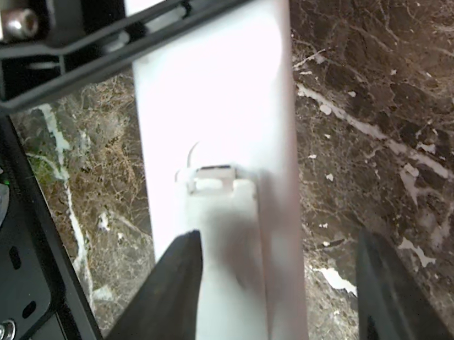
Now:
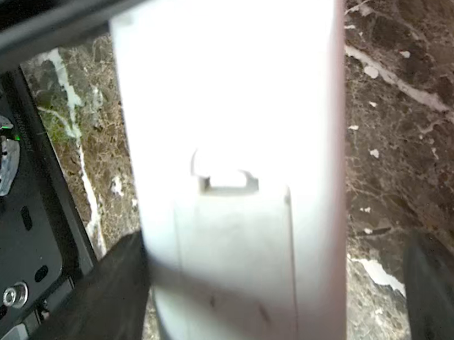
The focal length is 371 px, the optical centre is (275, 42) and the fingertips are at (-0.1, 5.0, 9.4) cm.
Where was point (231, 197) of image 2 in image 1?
[212, 197]
